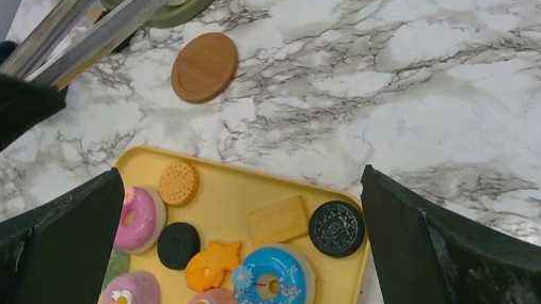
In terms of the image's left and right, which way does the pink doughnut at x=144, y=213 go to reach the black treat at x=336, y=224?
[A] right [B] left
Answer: A
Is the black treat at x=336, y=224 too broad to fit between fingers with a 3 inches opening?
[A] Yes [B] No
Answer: B
